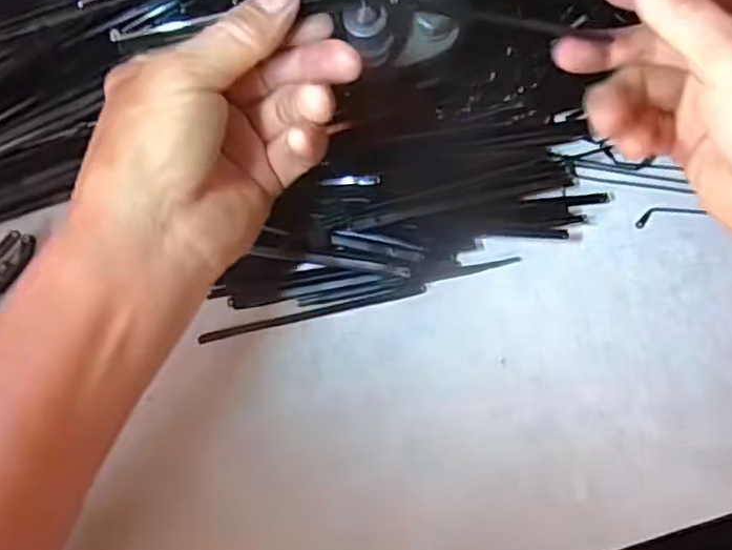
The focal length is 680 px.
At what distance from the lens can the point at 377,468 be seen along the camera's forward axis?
29.4cm

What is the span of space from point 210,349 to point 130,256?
9.5cm

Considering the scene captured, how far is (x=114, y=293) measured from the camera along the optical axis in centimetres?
21.5

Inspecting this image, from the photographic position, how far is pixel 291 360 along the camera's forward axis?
0.300 meters

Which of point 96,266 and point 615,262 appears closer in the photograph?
point 96,266

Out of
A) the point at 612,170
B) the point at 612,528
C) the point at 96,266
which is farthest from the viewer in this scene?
the point at 612,170

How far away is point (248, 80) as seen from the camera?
26.4cm

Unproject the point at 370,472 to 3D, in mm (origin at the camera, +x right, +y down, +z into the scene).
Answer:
(2, 85, 294)

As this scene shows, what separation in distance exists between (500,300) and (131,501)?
17.7cm

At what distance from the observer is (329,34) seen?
0.256m

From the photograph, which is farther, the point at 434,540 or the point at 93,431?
the point at 434,540

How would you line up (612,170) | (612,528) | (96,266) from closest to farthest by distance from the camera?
1. (96,266)
2. (612,528)
3. (612,170)

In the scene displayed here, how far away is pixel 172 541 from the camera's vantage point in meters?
0.292

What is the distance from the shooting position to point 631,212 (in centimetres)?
30.4

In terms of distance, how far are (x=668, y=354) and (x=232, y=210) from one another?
193 mm

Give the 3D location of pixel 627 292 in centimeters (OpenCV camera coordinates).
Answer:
(11.7, 0.8, 29.7)

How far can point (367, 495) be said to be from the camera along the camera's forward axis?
0.964 ft

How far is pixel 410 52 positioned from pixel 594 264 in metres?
0.124

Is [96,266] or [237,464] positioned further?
[237,464]

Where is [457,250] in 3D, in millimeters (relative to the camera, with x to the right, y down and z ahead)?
(41, -11, 303)

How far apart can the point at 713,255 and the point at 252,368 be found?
21.0cm

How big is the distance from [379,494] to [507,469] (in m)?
0.056

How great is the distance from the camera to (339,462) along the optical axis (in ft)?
0.974
